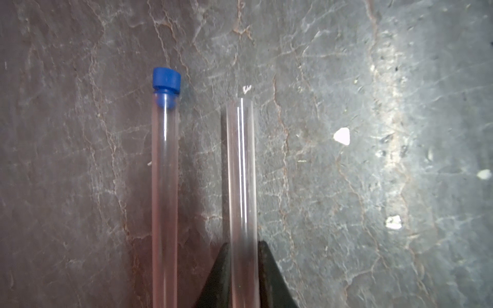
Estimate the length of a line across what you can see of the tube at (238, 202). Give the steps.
Physical size ≈ 1.6 cm
Endpoints: (229, 203), (255, 202)
Size in pixels = √((255 − 229)² + (203 − 202)²) = 26 px
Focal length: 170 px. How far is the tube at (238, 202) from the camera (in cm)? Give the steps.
Depth = focal length × physical size ÷ size in pixels = 170 × 1.6 ÷ 26 = 10.5 cm
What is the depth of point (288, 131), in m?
0.099
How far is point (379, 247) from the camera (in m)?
0.090
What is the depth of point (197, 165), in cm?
11.1
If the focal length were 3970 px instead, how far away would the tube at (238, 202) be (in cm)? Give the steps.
Depth = focal length × physical size ÷ size in pixels = 3970 × 1.6 ÷ 26 = 244.3 cm
